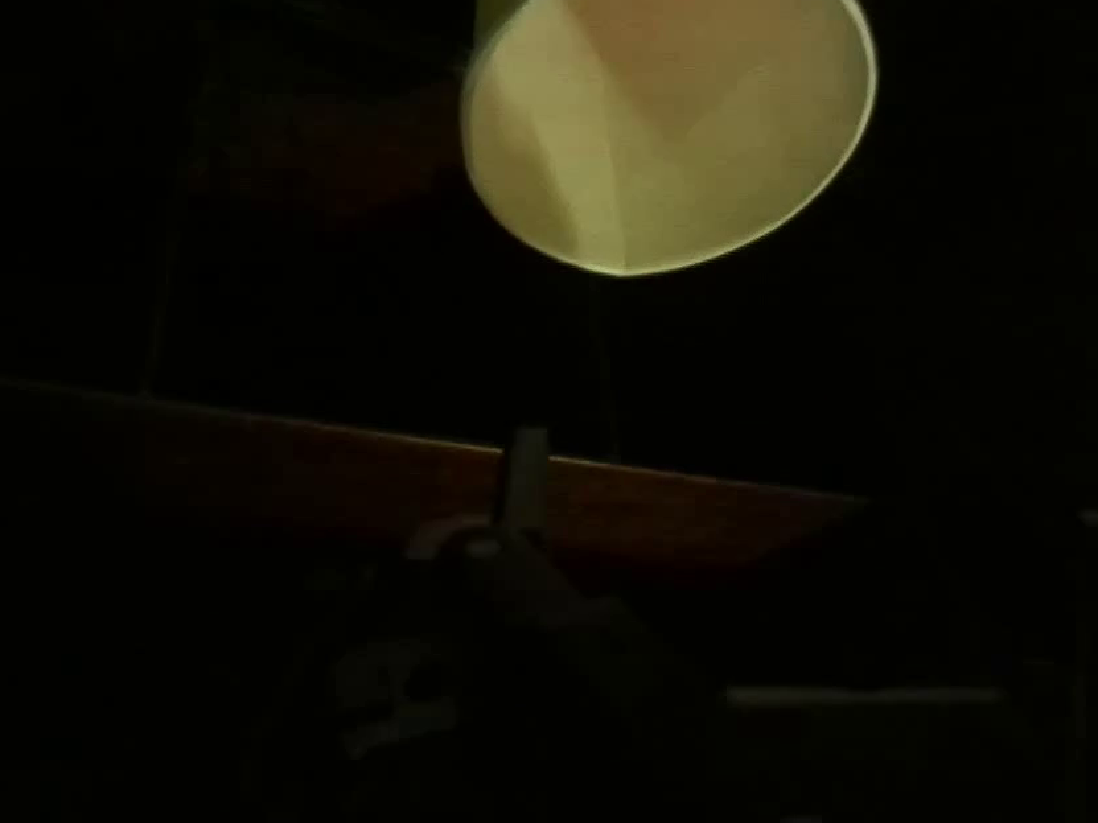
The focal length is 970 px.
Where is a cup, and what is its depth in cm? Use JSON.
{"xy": [666, 103], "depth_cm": 23.4}
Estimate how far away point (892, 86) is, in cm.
32.8
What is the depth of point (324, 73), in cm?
29.9
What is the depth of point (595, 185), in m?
0.230
